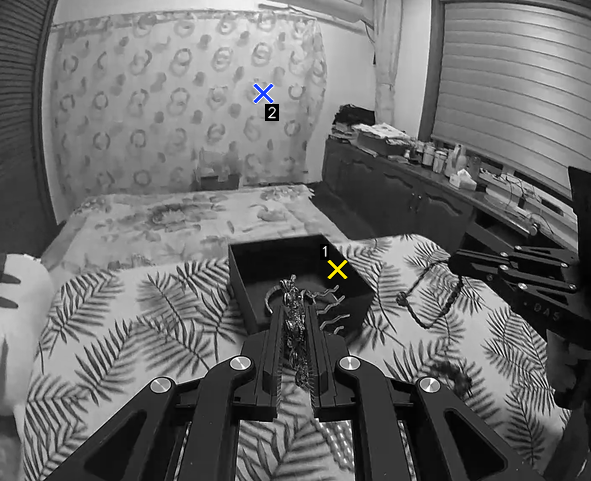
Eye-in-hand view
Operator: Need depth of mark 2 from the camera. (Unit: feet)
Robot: About 6.0 ft.
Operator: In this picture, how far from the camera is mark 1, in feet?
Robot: About 1.0 ft.
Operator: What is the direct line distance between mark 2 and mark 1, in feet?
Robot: About 6.5 ft.
